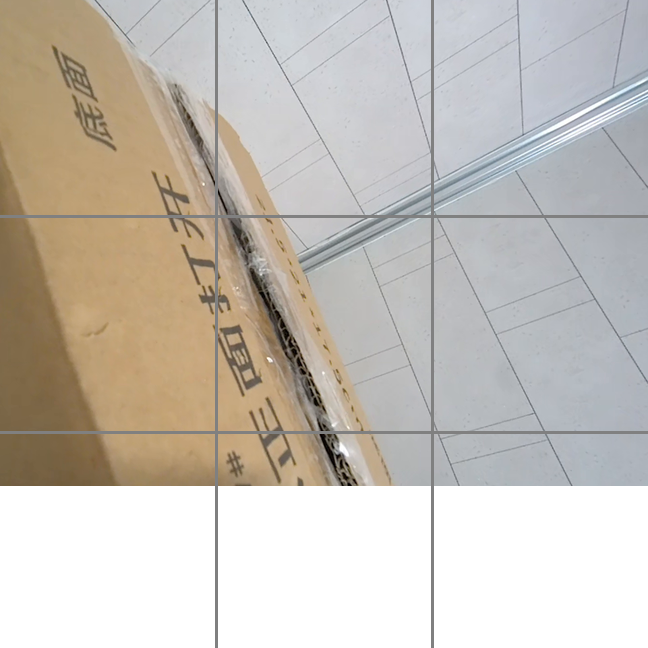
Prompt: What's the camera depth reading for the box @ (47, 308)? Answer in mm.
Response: 73

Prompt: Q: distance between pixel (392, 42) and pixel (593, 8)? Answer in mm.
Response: 256

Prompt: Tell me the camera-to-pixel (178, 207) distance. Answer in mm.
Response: 136

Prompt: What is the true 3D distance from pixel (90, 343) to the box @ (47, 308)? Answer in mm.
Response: 10

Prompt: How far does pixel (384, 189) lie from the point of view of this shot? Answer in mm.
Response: 906

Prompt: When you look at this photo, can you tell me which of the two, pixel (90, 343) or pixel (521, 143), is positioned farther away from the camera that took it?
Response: pixel (521, 143)

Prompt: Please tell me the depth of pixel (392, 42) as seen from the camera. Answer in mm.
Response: 671

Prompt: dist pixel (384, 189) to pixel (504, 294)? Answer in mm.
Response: 255

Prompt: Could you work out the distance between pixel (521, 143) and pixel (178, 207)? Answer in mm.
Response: 859

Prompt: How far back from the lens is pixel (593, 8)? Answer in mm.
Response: 749

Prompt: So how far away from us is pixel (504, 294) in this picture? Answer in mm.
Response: 848

